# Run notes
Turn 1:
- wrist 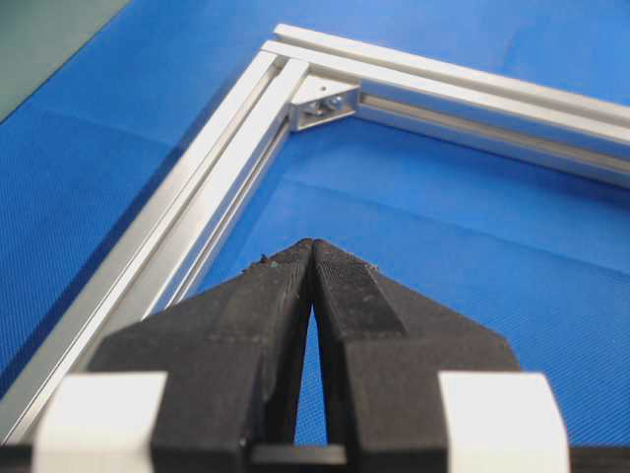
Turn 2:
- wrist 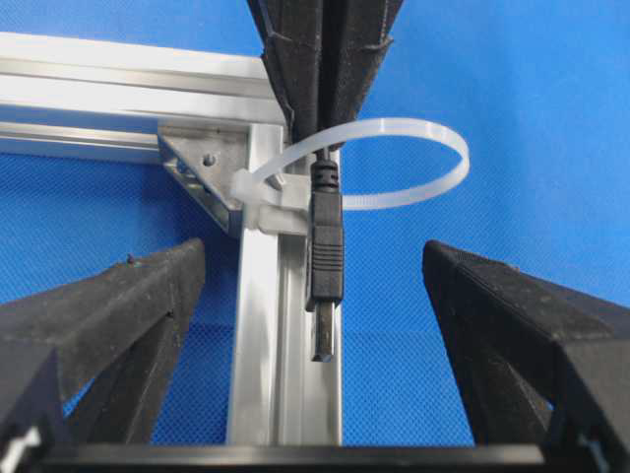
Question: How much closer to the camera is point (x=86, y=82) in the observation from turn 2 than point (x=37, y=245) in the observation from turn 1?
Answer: 8cm

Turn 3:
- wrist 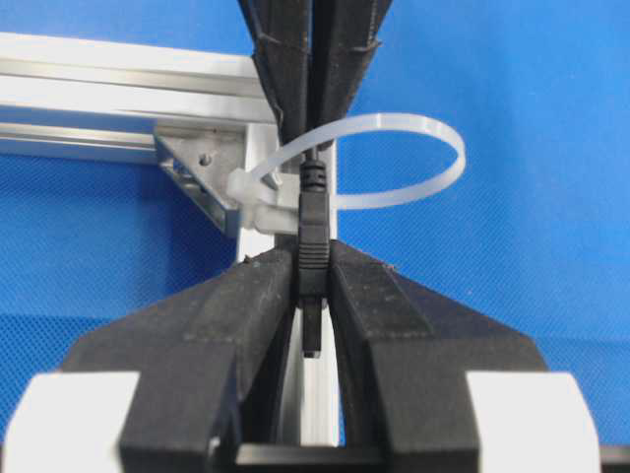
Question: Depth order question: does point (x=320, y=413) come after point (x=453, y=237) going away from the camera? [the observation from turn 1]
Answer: no

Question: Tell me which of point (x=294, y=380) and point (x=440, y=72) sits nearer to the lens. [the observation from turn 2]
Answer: point (x=294, y=380)

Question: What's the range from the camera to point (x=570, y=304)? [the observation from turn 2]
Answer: 10cm

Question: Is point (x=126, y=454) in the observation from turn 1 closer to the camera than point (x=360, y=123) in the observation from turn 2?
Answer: yes

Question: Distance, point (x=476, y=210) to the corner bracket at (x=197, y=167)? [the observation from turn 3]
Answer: 11cm

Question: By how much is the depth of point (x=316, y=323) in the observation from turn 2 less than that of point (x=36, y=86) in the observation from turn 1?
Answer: 21cm

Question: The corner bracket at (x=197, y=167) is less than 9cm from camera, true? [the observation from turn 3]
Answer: no

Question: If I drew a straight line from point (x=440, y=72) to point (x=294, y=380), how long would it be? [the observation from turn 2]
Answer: 15cm

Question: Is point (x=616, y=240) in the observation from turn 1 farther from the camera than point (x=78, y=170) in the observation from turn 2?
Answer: yes

